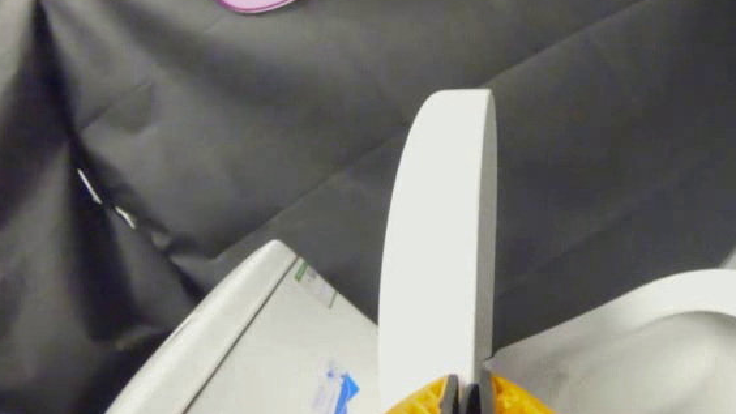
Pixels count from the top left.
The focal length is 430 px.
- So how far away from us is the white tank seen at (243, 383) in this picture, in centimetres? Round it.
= 32
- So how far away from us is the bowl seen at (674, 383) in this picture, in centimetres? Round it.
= 34
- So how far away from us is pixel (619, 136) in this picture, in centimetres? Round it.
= 63
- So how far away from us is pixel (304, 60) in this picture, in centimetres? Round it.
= 62
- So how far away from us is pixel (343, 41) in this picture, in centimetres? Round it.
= 61
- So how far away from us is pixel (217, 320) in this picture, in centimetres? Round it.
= 34
